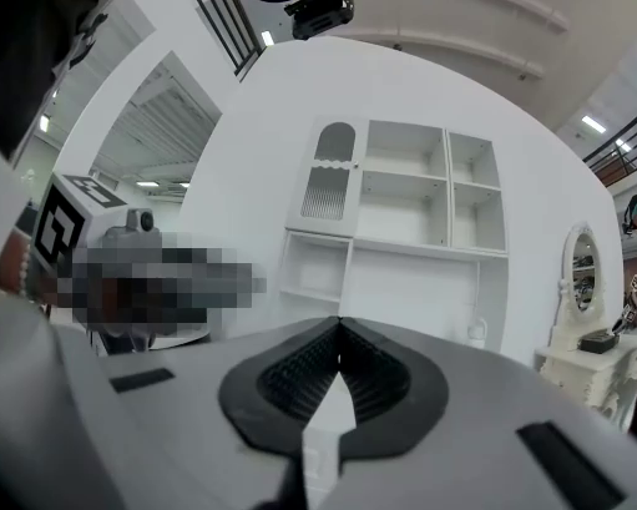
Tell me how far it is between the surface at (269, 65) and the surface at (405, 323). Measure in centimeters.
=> Around 265.2 cm.
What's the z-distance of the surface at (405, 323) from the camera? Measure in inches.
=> Around 35.4 in.
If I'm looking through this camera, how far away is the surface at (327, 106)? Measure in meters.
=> Around 1.175 m.
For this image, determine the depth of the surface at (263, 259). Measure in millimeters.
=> Around 1122 mm.
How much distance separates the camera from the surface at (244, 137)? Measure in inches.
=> Around 51.5 in.
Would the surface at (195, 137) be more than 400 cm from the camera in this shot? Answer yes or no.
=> No.
